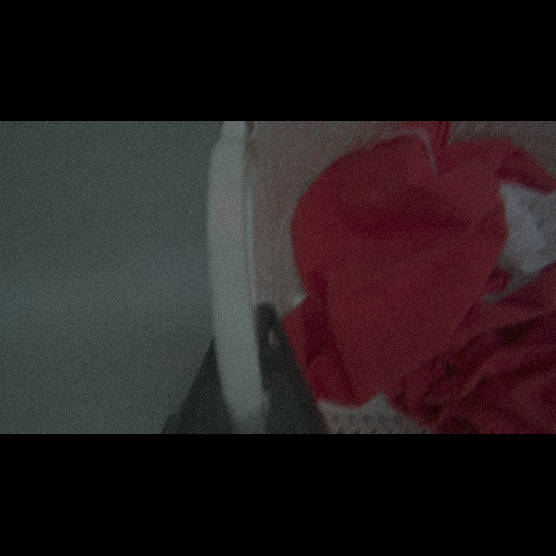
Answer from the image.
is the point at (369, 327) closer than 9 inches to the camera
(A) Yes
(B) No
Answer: A
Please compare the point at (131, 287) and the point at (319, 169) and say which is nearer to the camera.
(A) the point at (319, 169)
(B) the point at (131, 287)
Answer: A
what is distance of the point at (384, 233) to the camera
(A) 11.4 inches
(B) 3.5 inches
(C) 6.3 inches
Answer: C
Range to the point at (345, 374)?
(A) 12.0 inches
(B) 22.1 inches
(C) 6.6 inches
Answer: C
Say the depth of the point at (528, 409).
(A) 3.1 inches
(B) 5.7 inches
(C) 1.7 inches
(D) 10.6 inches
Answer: B
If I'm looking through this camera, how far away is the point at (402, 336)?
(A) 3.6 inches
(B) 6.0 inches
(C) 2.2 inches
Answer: B
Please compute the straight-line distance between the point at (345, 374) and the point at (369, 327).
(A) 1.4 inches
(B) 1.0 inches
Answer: A
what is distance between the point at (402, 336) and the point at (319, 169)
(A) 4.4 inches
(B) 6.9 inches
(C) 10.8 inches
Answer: A
